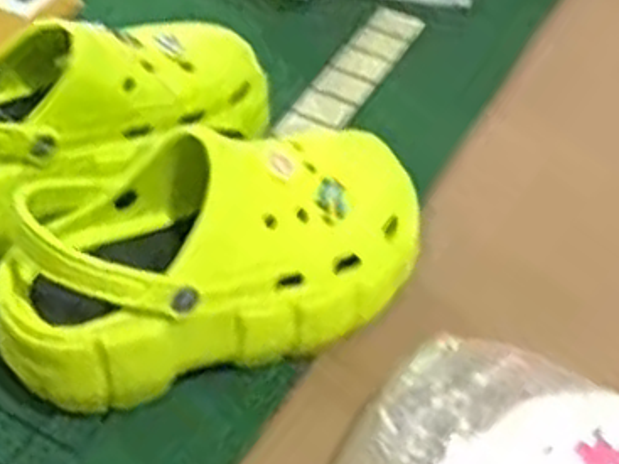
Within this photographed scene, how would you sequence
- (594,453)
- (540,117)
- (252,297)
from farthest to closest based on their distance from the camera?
(540,117) > (252,297) > (594,453)

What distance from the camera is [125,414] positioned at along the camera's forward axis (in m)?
0.591

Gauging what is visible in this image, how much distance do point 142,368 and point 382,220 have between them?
157 millimetres

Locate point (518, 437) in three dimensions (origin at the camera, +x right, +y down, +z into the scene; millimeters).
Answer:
(97, 96, 512)

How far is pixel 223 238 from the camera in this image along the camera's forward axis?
55.7 centimetres

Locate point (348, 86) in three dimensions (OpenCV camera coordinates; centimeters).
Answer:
(2.8, -10.5, 79.6)

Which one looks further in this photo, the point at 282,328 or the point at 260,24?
the point at 260,24

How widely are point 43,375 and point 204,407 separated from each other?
0.325ft

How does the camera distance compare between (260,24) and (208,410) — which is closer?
(208,410)

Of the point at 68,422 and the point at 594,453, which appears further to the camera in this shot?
the point at 68,422

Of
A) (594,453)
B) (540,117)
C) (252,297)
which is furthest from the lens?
(540,117)

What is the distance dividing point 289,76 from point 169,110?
0.212 meters

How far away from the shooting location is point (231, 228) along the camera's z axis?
56.0cm

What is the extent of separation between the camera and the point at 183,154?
23.59 inches

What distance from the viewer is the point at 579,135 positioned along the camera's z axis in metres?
0.782

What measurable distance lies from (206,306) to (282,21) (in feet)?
1.141

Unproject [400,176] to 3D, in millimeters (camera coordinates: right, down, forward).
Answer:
(51, -32, 625)

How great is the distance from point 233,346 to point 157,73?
6.82 inches

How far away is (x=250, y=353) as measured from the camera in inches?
23.68

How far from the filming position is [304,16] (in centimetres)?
84.3

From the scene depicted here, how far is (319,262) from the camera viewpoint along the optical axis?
58.9 centimetres

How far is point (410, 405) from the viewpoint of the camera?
54.3 centimetres

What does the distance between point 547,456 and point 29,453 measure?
0.874 feet
